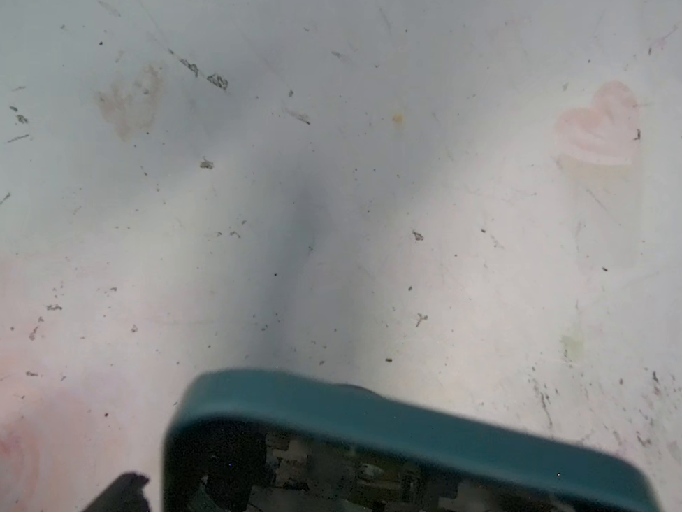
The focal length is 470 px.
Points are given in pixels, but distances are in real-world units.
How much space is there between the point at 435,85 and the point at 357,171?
4.6 centimetres

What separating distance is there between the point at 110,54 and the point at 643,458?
26.9 centimetres

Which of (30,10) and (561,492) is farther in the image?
(30,10)

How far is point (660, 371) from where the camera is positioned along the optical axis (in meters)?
0.197

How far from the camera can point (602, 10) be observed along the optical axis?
0.190 metres

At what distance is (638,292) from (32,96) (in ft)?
0.854

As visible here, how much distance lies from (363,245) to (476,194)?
5.0cm

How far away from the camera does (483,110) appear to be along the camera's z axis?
19.1 centimetres

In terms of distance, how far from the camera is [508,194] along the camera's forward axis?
0.193 metres

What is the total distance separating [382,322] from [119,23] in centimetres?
15.7

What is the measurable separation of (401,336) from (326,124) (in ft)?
0.284

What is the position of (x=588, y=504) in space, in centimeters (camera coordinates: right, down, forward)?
(4.3, 4.0, 8.4)

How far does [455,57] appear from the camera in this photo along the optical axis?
19.0cm

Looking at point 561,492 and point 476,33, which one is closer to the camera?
point 561,492

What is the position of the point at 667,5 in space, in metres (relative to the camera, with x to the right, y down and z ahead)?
(0.138, -0.099, 0.190)

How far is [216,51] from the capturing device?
19.1 centimetres

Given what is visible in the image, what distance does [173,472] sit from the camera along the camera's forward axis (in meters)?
0.079

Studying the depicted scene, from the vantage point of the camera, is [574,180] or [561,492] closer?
[561,492]

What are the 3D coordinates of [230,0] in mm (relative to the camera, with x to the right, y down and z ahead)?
(-45, -99, 190)

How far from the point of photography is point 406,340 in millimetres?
195

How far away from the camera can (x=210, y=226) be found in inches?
7.64
